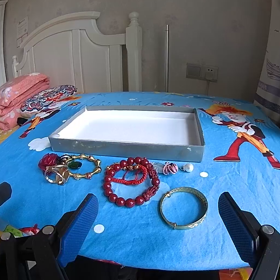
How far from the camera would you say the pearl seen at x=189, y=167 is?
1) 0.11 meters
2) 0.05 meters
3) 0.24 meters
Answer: 3)
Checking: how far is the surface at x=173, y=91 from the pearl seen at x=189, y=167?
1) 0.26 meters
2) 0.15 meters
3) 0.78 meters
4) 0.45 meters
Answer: 3)
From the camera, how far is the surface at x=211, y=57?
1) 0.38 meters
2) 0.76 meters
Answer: 2)
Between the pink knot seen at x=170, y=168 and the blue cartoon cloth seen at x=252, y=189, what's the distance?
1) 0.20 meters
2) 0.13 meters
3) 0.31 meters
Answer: 2)
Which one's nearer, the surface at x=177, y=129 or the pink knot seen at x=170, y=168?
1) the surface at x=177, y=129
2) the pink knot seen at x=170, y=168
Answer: 2)
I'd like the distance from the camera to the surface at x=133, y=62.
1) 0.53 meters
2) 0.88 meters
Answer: 2)
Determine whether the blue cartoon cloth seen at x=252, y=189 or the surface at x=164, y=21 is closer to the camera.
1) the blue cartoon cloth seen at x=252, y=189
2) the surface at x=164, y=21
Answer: 1)
